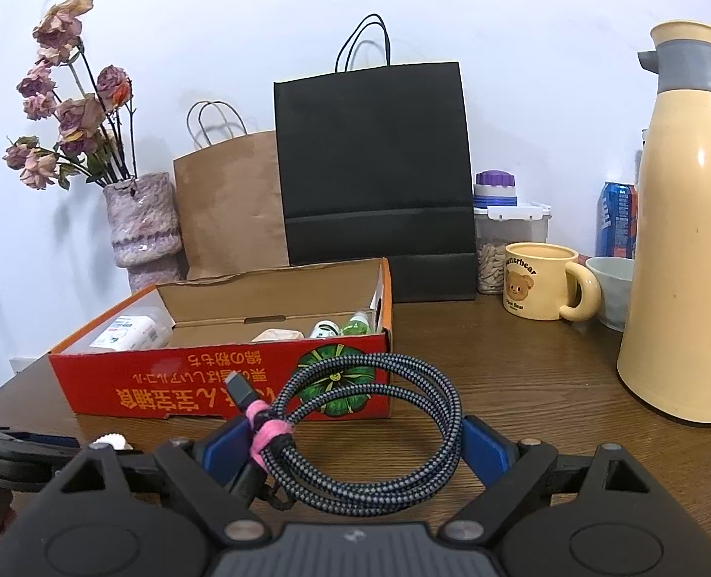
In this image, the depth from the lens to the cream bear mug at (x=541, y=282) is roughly 403 mm.
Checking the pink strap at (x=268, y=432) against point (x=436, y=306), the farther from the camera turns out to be point (x=436, y=306).
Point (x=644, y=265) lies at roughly 238 mm from the camera.
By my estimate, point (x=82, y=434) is 264 mm from the camera.
